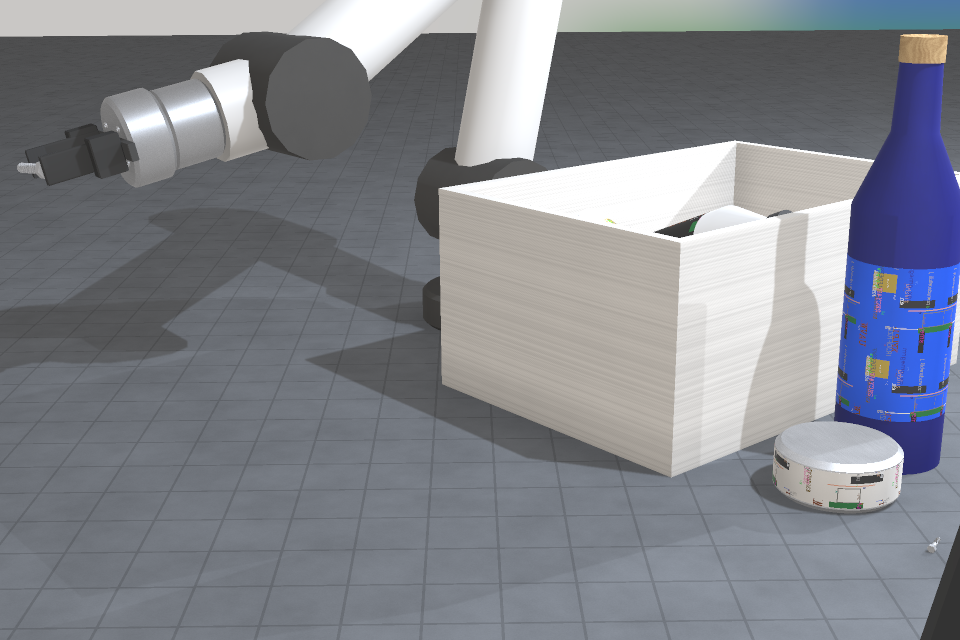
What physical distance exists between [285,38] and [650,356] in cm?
39.5

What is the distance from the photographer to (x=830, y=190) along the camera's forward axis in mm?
1174

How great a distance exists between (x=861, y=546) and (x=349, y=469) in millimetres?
355

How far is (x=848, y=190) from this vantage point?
3.802 ft

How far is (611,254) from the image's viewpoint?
88.8 cm

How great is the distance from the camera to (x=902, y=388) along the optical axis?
2.846ft

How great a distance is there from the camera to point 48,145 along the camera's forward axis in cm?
97.5

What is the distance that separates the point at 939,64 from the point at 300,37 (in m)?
0.485

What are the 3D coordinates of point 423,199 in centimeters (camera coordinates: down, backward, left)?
(-11.8, -122.6, 5.5)

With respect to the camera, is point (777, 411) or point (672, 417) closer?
point (672, 417)

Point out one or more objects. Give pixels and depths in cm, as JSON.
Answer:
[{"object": "can", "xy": [837, 467], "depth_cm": 81.7}]

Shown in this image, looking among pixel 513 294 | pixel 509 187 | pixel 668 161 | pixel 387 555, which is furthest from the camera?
pixel 668 161

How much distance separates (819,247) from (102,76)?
120.37 inches

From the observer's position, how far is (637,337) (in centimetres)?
88.4

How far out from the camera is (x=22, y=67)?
3894mm

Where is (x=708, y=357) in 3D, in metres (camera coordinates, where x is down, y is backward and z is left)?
(0.026, -0.882, -0.161)

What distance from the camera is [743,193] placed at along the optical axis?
125.3 cm

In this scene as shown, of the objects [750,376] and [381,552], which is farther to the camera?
[750,376]
